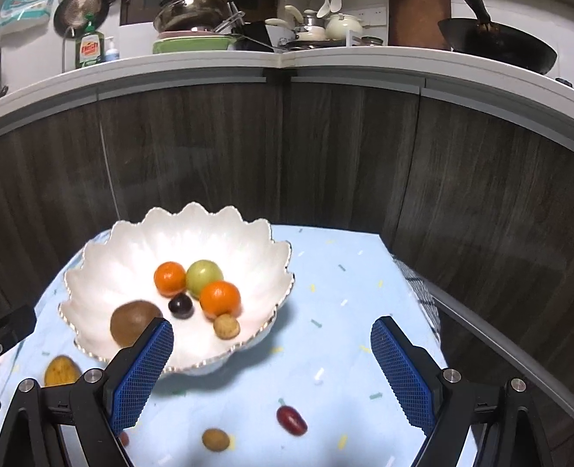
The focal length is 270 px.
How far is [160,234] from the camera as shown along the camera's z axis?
0.378 metres

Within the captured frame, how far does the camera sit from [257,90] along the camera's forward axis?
23.11 inches

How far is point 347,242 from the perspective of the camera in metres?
0.449

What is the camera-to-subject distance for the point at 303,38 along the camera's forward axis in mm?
929

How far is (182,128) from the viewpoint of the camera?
1.726 ft

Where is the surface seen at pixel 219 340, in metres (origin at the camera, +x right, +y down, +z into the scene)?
(-0.071, 0.114, 0.264)

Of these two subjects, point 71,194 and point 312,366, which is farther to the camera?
point 71,194

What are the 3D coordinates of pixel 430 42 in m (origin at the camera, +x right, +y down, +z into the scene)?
(0.510, -0.667, 0.658)

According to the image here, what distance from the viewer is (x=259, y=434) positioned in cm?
18.5

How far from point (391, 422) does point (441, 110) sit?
1.343 feet

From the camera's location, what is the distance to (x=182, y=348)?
0.251m

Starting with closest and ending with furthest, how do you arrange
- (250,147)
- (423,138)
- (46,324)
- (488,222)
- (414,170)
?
(46,324), (488,222), (423,138), (414,170), (250,147)

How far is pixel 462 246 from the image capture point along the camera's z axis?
14.31 inches

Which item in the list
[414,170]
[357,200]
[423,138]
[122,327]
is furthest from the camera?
[357,200]

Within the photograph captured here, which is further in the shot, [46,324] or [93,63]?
[93,63]

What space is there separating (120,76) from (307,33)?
88.0 cm

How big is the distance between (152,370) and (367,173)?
0.488m

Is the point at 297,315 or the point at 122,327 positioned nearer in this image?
the point at 122,327

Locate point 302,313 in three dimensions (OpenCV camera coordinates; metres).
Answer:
(0.019, 0.097, 0.317)

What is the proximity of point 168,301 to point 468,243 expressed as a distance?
44.4 cm

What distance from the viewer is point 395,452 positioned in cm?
16.2

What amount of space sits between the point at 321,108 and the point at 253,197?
1.010 ft

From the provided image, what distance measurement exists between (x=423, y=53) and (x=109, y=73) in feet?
1.777
